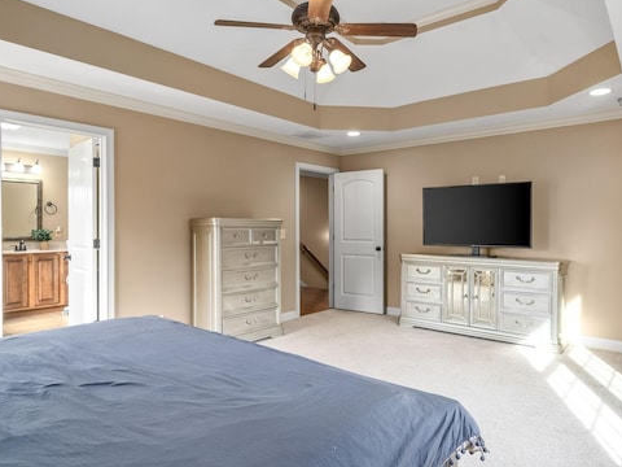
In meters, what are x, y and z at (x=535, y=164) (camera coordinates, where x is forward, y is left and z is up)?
(4.90, -2.62, 0.81)

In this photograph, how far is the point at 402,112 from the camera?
530 cm

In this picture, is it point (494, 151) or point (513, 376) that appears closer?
point (513, 376)

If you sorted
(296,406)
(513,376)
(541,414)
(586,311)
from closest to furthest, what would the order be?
(296,406) < (541,414) < (513,376) < (586,311)

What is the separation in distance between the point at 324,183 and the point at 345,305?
11.4 feet

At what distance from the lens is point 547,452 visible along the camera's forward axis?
2434mm

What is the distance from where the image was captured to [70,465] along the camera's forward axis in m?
0.99

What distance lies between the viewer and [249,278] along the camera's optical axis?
15.2 feet

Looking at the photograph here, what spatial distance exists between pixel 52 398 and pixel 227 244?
3.07 metres

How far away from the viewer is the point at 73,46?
10.2 feet

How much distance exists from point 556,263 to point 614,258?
0.64 meters

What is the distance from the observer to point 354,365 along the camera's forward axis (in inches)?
154

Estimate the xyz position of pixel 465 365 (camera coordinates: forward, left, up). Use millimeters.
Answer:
(3922, -1432, -1213)

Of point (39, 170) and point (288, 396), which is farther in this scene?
point (39, 170)

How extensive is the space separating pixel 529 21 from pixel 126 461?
427 centimetres

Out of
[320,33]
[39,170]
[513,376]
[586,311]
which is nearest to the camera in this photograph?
[320,33]

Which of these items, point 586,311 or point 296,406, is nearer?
point 296,406

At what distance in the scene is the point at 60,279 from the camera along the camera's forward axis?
252 inches

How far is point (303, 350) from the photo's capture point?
4357 millimetres

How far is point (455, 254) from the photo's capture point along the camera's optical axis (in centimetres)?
542

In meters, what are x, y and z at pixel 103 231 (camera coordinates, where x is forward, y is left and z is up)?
(3.95, 1.91, 0.02)

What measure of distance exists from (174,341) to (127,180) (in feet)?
8.43

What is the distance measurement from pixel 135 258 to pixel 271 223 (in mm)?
1466
